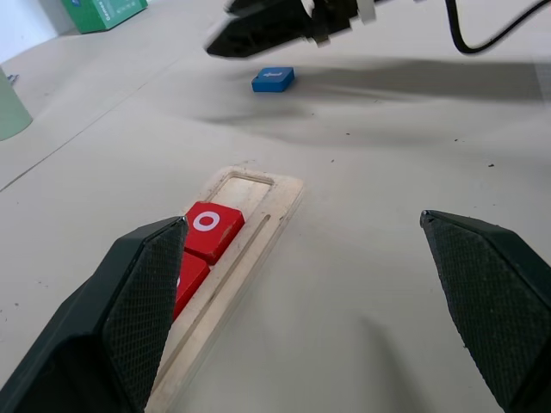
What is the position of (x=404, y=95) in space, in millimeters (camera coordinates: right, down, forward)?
(92, -81, 243)

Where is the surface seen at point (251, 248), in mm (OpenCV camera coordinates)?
(-12, 20, 169)

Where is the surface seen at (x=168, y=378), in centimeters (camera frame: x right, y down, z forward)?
(-4.1, 6.5, 12.9)

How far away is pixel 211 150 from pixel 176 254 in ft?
0.515

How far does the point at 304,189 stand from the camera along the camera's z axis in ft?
0.652

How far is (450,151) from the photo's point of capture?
19.4 centimetres

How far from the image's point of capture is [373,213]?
0.570 feet

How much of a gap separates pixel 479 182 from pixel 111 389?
180 mm

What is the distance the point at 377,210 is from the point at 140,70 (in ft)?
1.087

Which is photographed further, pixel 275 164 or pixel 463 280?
pixel 275 164

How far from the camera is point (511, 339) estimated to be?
65mm

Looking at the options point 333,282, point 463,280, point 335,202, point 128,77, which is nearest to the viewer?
point 463,280

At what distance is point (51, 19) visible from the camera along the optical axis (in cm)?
57.3

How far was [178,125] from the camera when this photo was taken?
0.276m

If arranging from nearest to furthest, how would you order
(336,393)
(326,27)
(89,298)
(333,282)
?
(89,298) < (336,393) < (333,282) < (326,27)

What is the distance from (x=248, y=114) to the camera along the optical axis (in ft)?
0.875

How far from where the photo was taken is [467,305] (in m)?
0.081

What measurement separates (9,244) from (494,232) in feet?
0.834

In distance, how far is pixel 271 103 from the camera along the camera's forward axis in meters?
0.272

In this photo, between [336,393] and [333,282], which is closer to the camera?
[336,393]

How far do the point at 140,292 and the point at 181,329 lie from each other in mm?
79

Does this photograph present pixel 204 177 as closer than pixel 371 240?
No

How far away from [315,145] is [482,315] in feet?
0.540
